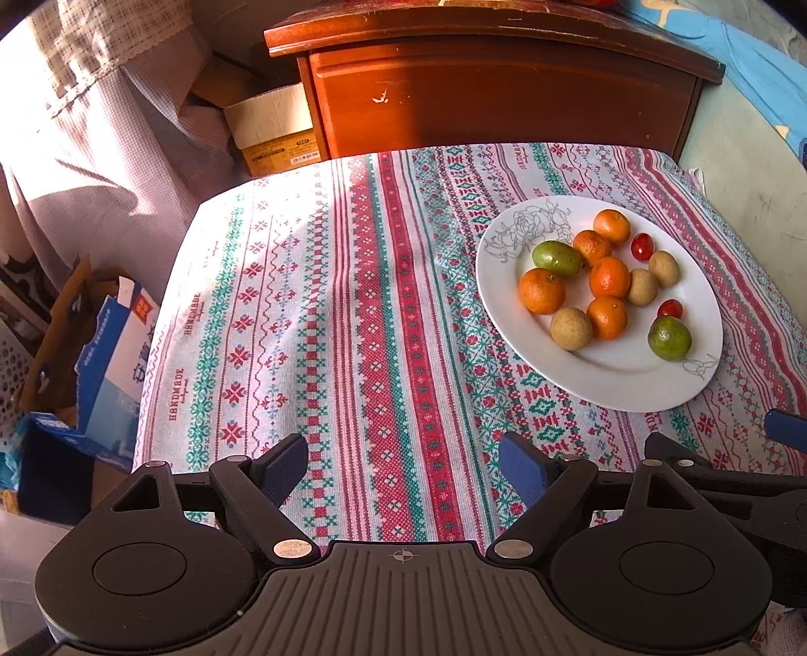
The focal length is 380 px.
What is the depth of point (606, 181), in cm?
32.7
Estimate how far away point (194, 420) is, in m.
0.223
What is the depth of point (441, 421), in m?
0.216
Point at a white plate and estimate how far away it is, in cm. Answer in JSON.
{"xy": [618, 374], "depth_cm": 21.0}
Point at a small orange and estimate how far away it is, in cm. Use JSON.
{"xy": [542, 290], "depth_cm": 22.5}
